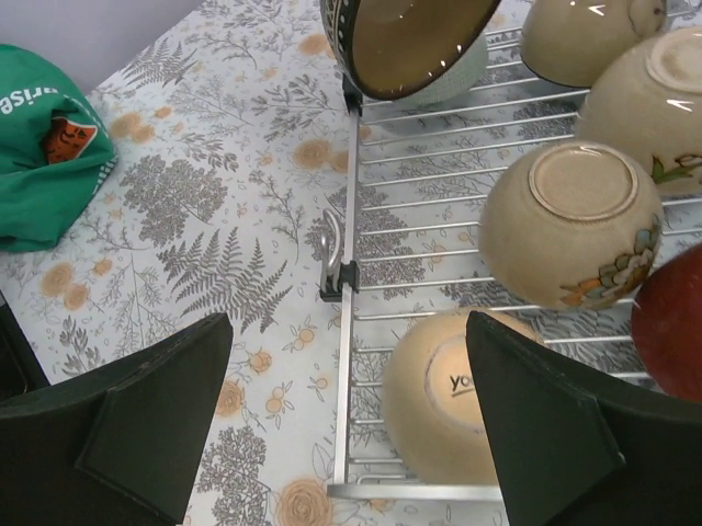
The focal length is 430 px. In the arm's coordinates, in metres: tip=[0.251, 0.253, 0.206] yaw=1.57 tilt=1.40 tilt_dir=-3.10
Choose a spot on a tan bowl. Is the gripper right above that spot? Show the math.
Tan bowl: pixel (568, 238)
Where the gripper would land: (392, 392)
Gap right in the picture: about 0.104 m
Gap up in the picture: about 0.075 m
Picture right, in the arm's axes = (cos(yaw), sin(yaw)) = (cos(1.57), sin(1.57)) = (0.001, 1.000)
Picture up, in the arm's axes = (-sin(yaw), cos(yaw)) = (-1.000, 0.001)
Move = gap right * picture right + gap up * picture up = 0.104 * (0.001, 1.000) + 0.075 * (-1.000, 0.001) = (-0.075, 0.104) m
New position = tip + move = (0.251, 0.253) + (-0.075, 0.104) = (0.176, 0.357) m
Length of the move = sqrt((-0.075)^2 + 0.104^2) = 0.128 m
Lined up (within 0.02 m)? 0.128 >= 0.02, so no
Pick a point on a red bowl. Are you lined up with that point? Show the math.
Red bowl: pixel (666, 312)
Where the gripper would land: (392, 392)
Gap right in the picture: about 0.149 m
Gap up in the picture: about 0.036 m
Picture right, in the arm's axes = (cos(yaw), sin(yaw)) = (cos(1.57), sin(1.57)) = (0.001, 1.000)
Picture up, in the arm's axes = (-sin(yaw), cos(yaw)) = (-1.000, 0.001)
Move = gap right * picture right + gap up * picture up = 0.149 * (0.001, 1.000) + 0.036 * (-1.000, 0.001) = (-0.036, 0.149) m
New position = tip + move = (0.251, 0.253) + (-0.036, 0.149) = (0.215, 0.402) m
Length of the move = sqrt((-0.036)^2 + 0.149^2) = 0.153 m
Lined up (within 0.02 m)? 0.153 >= 0.02, so no
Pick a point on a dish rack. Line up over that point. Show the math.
Dish rack: pixel (400, 258)
Where the gripper would land: (392, 392)
Gap right in the picture: about 0.000 m
Gap up in the picture: about 0.135 m
Picture right, in the arm's axes = (cos(yaw), sin(yaw)) = (cos(1.57), sin(1.57)) = (0.001, 1.000)
Picture up, in the arm's axes = (-sin(yaw), cos(yaw)) = (-1.000, 0.001)
Move = gap right * picture right + gap up * picture up = 0.000 * (0.001, 1.000) + 0.135 * (-1.000, 0.001) = (-0.135, 0.000) m
New position = tip + move = (0.251, 0.253) + (-0.135, 0.000) = (0.116, 0.253) m
Length of the move = sqrt((-0.135)^2 + 0.000^2) = 0.135 m
Already lined up (within 0.02 m)? 0.135 >= 0.02, so no
